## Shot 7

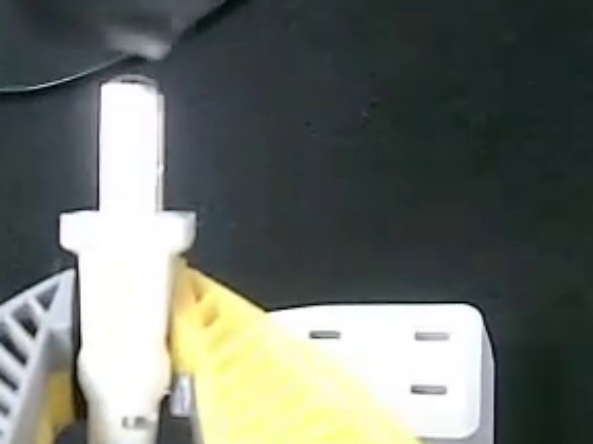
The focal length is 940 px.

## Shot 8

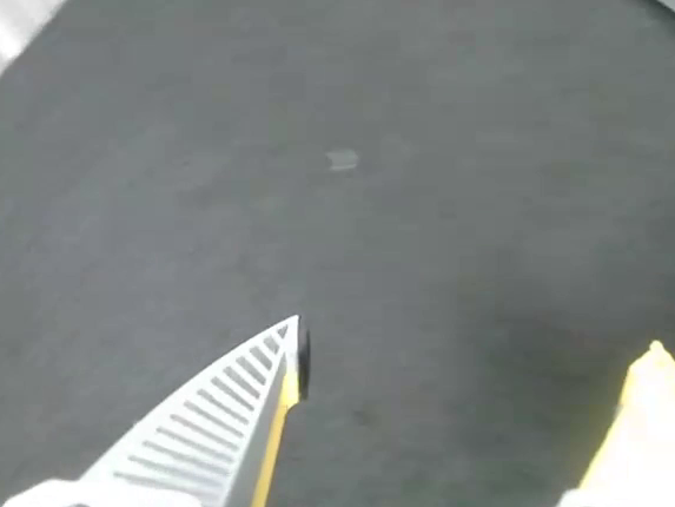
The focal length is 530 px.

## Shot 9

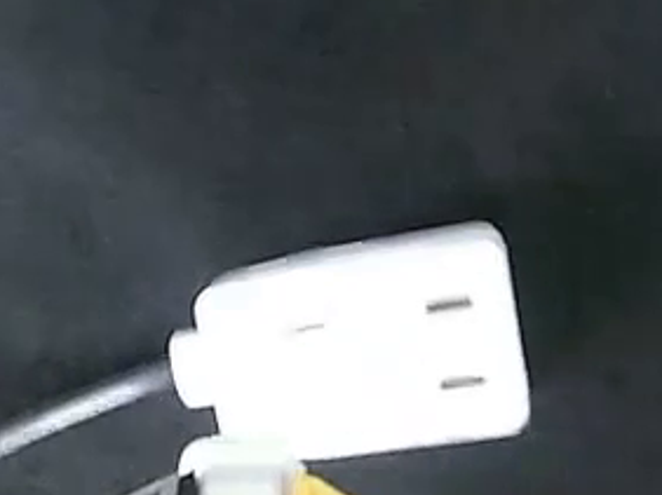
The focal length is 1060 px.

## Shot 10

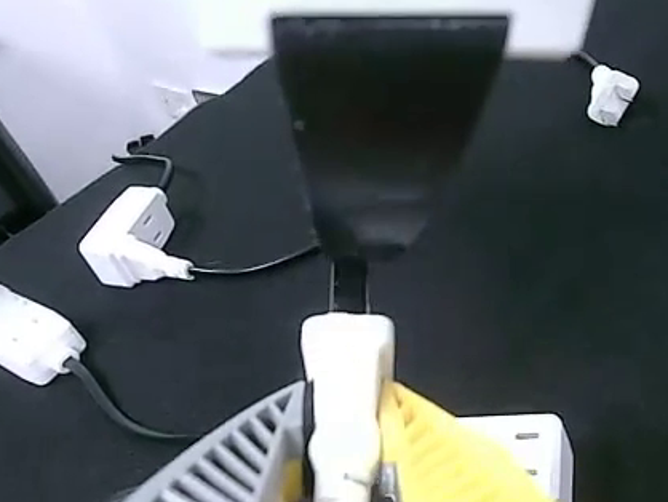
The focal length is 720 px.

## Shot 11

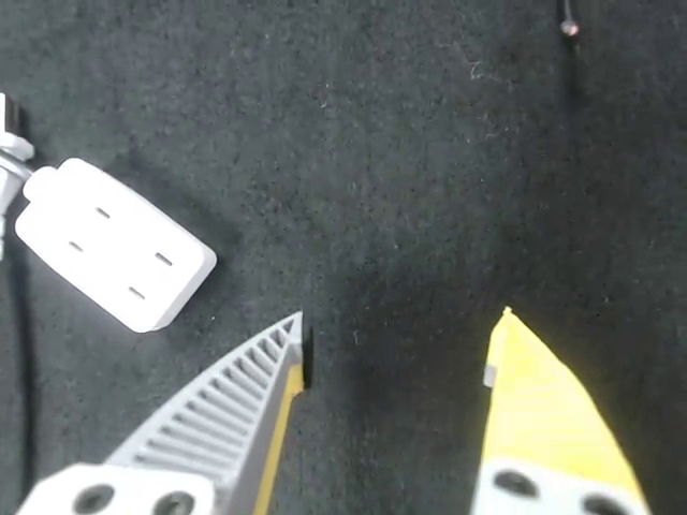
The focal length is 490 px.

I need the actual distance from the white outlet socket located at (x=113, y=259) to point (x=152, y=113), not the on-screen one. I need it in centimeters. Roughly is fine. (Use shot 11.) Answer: 5 cm
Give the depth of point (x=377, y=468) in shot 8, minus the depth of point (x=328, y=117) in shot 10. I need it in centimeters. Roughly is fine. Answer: 14 cm
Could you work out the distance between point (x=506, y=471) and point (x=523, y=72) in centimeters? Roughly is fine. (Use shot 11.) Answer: 13 cm
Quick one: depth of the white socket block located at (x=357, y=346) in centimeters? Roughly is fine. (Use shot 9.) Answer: 16 cm
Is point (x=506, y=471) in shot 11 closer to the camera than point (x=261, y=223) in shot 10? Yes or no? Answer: yes
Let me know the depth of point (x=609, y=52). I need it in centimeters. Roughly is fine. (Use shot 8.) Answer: 21 cm
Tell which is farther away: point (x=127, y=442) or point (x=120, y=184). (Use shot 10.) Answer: point (x=120, y=184)
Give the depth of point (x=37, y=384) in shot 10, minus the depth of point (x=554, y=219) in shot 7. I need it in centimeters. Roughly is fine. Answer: 9 cm
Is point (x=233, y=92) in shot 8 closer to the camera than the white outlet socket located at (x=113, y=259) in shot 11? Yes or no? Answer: no
